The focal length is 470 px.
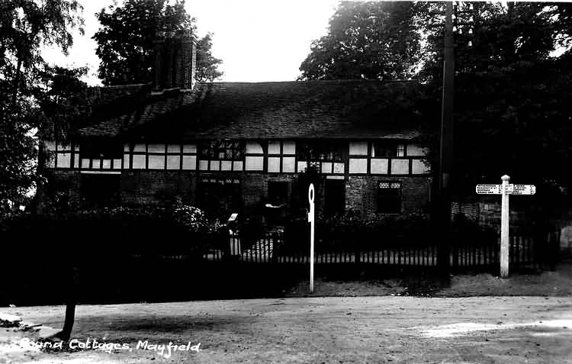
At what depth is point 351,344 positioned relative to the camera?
6.08m

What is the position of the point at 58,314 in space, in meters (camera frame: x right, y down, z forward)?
(-4.56, 2.66, 9.49)

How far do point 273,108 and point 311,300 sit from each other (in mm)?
16455

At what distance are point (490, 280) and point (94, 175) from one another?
67.4ft

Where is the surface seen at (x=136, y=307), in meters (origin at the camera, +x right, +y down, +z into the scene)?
(-3.38, 2.82, 10.68)

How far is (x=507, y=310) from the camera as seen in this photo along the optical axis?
8.00 metres

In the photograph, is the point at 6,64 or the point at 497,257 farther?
the point at 6,64

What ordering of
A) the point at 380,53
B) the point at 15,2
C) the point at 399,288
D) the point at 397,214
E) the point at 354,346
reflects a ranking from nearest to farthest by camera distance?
the point at 354,346 → the point at 399,288 → the point at 15,2 → the point at 397,214 → the point at 380,53

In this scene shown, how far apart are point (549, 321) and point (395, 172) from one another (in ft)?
50.6

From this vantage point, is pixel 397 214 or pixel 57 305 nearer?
pixel 57 305

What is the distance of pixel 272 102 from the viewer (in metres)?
26.0

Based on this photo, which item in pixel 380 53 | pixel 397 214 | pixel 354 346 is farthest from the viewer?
pixel 380 53

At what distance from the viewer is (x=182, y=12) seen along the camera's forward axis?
40031mm

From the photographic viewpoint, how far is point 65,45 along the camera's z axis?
19.1 meters

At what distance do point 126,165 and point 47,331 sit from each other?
60.4ft

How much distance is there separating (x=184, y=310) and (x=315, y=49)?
29619mm

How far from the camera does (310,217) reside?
428 inches

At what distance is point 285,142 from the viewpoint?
76.2ft

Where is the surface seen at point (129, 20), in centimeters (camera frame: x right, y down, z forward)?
(-1288, -1329, 3894)

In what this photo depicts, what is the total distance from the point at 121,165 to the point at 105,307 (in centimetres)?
1491

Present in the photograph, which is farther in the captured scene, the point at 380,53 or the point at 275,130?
the point at 380,53

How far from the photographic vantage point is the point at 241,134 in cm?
2336

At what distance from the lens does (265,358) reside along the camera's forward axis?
557cm
